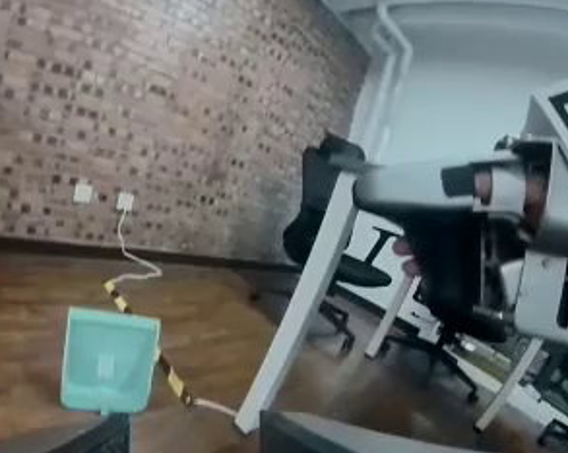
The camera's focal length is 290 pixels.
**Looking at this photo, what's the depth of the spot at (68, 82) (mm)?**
Its depth is about 1095 mm.

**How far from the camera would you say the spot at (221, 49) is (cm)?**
Somewhere near 169.1 cm.

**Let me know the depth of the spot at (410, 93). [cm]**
262.0 cm, roughly.

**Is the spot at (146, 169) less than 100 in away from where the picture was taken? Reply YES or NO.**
YES.

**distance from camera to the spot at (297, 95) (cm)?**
I'd say 229.0 cm.

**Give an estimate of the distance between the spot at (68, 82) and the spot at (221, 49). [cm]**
My estimate is 94.8 cm.

